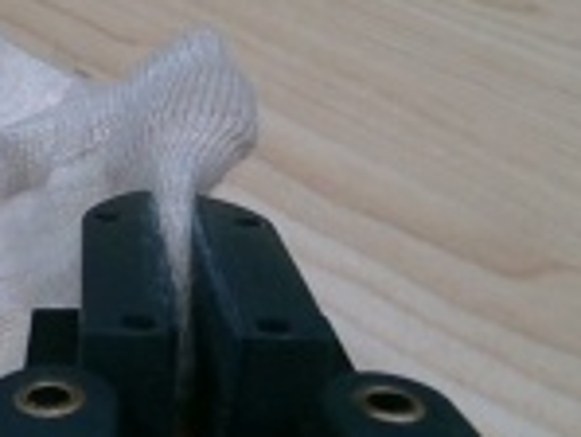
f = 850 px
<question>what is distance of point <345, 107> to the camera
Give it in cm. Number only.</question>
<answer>25</answer>
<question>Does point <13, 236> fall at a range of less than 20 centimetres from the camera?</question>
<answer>yes</answer>
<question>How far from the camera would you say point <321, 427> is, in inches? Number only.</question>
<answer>3</answer>
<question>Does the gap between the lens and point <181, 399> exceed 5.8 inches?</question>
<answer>no</answer>
